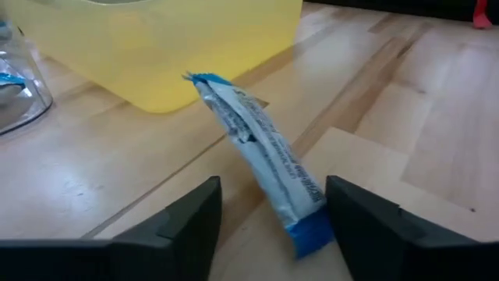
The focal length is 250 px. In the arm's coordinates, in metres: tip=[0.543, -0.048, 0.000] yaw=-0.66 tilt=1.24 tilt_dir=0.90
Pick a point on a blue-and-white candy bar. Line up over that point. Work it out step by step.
Blue-and-white candy bar: pixel (262, 152)
Spot straight below the gripper: (275, 186)
Offset right in the picture: about -0.006 m
Offset up in the picture: about -0.001 m
Picture right, in the arm's axes = (cos(yaw), sin(yaw)) = (cos(-0.66), sin(-0.66)) = (0.790, -0.613)
Picture up, in the arm's axes = (-sin(yaw), cos(yaw)) = (0.613, 0.790)
Move = offset right * picture right + offset up * picture up = -0.006 * (0.790, -0.613) + (-0.001) * (0.613, 0.790) = (-0.005, 0.003) m
Target = tip + move = (0.543, -0.048) + (-0.005, 0.003) = (0.538, -0.045) m
Distance to move = sqrt((-0.005)^2 + 0.003^2) = 0.006 m
Already lined up (within 0.02 m)? 0.006 < 0.02, so yes
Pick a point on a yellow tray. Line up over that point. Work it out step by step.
Yellow tray: pixel (156, 48)
Spot straight below the gripper: (275, 186)
Offset right in the picture: about -0.060 m
Offset up in the picture: about 0.059 m
Picture right, in the arm's axes = (cos(yaw), sin(yaw)) = (cos(-0.66), sin(-0.66)) = (0.790, -0.613)
Picture up, in the arm's axes = (-sin(yaw), cos(yaw)) = (0.613, 0.790)
Move = offset right * picture right + offset up * picture up = -0.060 * (0.790, -0.613) + 0.059 * (0.613, 0.790) = (-0.011, 0.083) m
Target = tip + move = (0.543, -0.048) + (-0.011, 0.083) = (0.532, 0.035) m
Distance to move = sqrt((-0.011)^2 + 0.083^2) = 0.084 m
Already lined up (within 0.02 m)? 0.084 >= 0.02, so no
